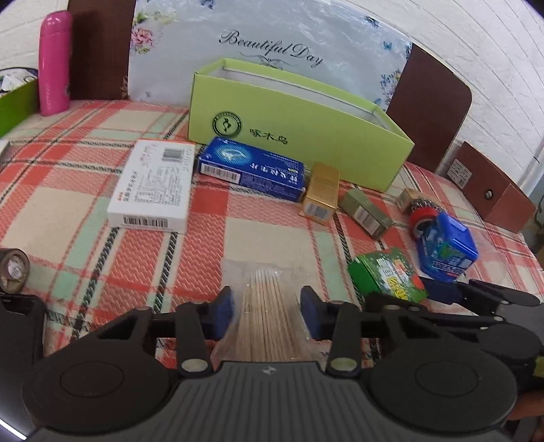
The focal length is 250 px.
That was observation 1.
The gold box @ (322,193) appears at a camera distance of 24.2 cm.
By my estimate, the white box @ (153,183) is 19.7 cm from the camera.
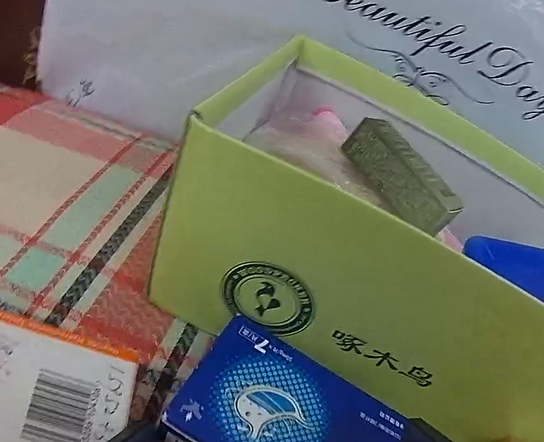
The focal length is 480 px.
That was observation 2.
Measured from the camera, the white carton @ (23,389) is 12.6 cm away.
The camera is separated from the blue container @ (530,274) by 18.1 cm.
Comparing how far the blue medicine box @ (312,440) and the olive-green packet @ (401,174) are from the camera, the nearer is the blue medicine box.
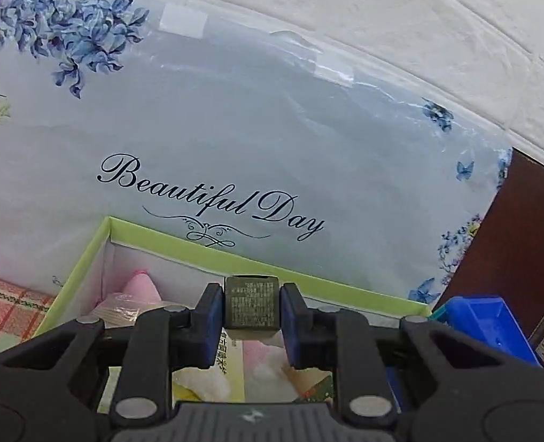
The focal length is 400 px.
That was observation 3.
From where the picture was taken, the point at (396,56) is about 27.7 cm away.
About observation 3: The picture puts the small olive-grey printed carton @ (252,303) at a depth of 13.9 cm.
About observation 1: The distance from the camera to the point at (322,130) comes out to 27.2 cm.
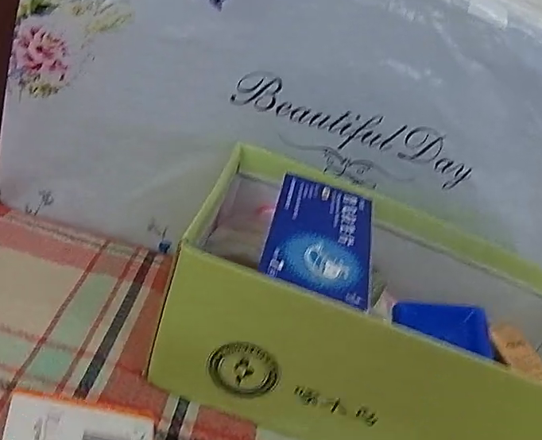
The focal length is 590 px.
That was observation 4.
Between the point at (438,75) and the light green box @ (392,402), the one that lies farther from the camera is the point at (438,75).
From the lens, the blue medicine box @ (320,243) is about 31.0 cm away.
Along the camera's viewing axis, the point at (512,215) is 41.8 cm out.
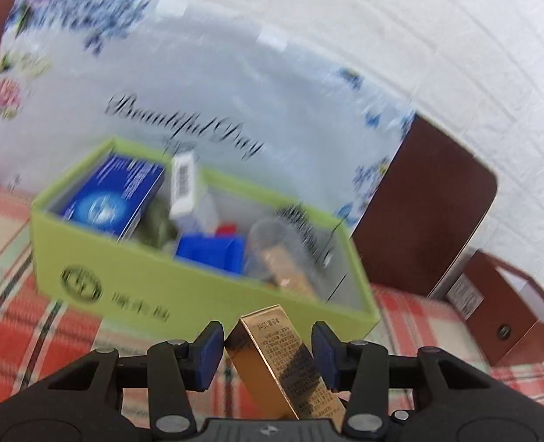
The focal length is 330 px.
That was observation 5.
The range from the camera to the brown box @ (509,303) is 39.8 cm.
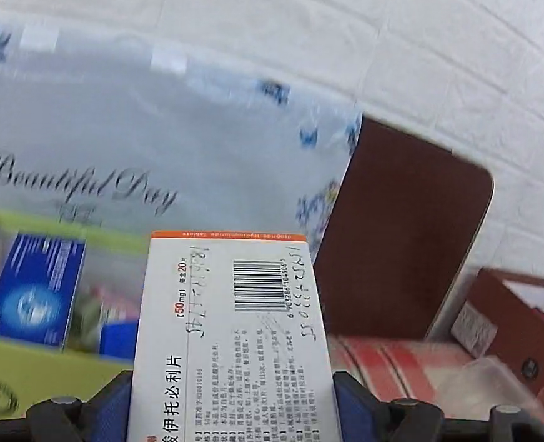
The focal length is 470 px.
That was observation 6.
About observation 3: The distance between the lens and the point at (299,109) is 26.5 cm.
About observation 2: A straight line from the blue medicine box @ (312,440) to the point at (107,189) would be 16.6 cm long.
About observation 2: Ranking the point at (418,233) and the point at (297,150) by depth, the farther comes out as the point at (297,150).
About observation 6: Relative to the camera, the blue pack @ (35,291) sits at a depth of 28.1 cm.
